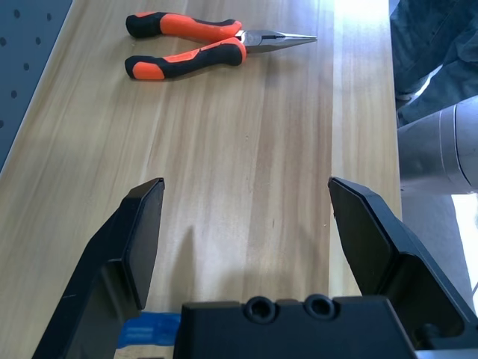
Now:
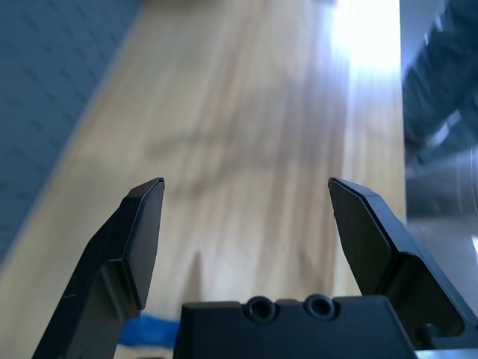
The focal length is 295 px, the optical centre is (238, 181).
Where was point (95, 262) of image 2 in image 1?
on the gripper
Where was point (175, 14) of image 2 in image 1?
out of view
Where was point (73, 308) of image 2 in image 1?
on the gripper
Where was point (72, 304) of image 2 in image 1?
on the gripper
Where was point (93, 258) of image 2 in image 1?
on the gripper
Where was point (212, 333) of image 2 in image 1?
on the gripper
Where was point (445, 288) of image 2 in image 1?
on the gripper
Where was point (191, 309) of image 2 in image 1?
on the gripper
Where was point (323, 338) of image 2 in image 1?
on the gripper
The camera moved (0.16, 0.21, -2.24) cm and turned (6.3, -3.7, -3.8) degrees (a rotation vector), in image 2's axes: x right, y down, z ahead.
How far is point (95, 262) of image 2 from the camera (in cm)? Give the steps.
In image 1: it moves with the camera, so can't triangulate
Depth by eye ~ 7.7 cm
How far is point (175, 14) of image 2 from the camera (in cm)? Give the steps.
In image 1: out of view, so can't triangulate
Depth by eye ~ 32.7 cm
